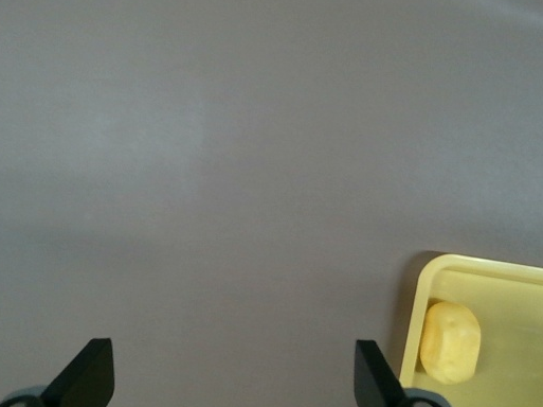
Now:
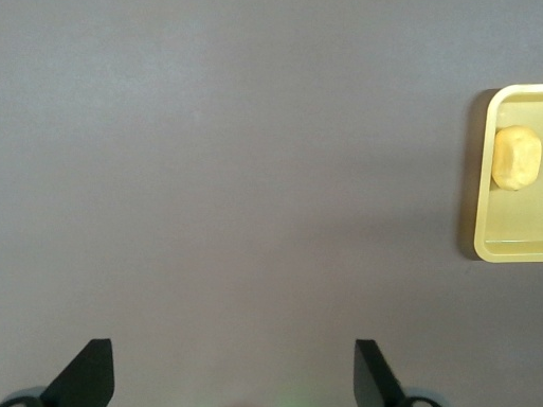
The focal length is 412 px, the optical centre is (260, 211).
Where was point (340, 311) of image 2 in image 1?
out of view
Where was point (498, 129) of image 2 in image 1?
[432, 301]
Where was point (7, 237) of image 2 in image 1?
out of view
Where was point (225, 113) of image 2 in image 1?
[119, 214]
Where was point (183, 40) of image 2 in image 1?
[89, 127]
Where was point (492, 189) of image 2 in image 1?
[418, 371]
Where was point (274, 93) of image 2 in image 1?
[175, 203]
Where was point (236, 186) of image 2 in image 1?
[116, 297]
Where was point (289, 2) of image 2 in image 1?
[208, 108]
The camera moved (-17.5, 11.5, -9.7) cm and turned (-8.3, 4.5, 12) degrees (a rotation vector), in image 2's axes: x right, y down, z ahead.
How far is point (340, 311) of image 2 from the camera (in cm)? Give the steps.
Same point in image 1: out of view, so can't triangulate
Depth by eye: about 67.3 cm
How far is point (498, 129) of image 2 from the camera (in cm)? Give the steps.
Same point in image 1: (432, 301)
Lens distortion: small
Corrected for the turn = (432, 301) rotated by (8.3, -4.5, -12) degrees = (401, 206)
Shift in x = 401 - 498 = -97 px
Pixels from centre = 401 - 260 = 141 px
Depth = (focal length * move right - pixels from centre * move ahead) / shift = (412 * (-17.5) - 141 * (-9.7)) / (-97) = (-7210 - (-1367.7)) / (-97) = -5842.3 / (-97) = 60.2 cm
